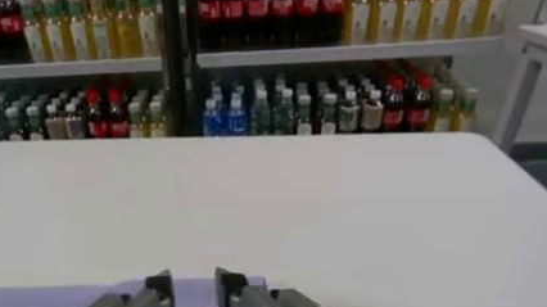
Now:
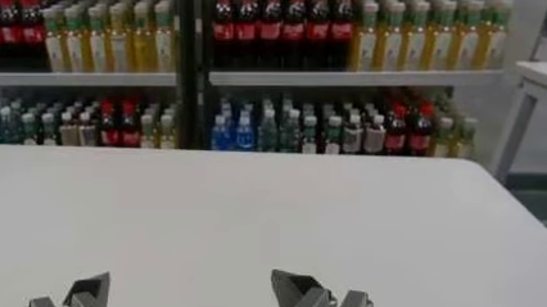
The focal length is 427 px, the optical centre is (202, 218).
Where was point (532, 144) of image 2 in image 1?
[534, 112]
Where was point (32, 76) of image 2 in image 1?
[13, 68]
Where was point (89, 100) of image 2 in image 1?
[74, 91]
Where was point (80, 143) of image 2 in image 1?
[67, 135]
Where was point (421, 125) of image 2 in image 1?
[420, 98]
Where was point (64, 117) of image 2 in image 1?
[49, 109]
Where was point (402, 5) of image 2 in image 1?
out of view
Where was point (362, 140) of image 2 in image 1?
[359, 118]
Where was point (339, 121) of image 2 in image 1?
[334, 98]
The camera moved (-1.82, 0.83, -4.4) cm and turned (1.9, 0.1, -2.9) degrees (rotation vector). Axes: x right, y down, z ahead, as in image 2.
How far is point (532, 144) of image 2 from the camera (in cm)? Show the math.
Match in image 1: (534, 112)
Lens distortion: small
Corrected for the turn = (534, 112) rotated by (-1.9, -0.1, 2.9) degrees = (535, 144)
Parallax in x = 535 − 532 = 3 px, too small to triangulate
Estimated depth ≈ 208.2 cm
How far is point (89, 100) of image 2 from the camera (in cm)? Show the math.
Match in image 1: (74, 91)
Lens distortion: small
Corrected for the turn = (74, 91) rotated by (-1.9, -0.1, 2.9) degrees = (81, 100)
Parallax in x = 81 − 89 = -8 px, too small to triangulate
Estimated depth ≈ 163.5 cm
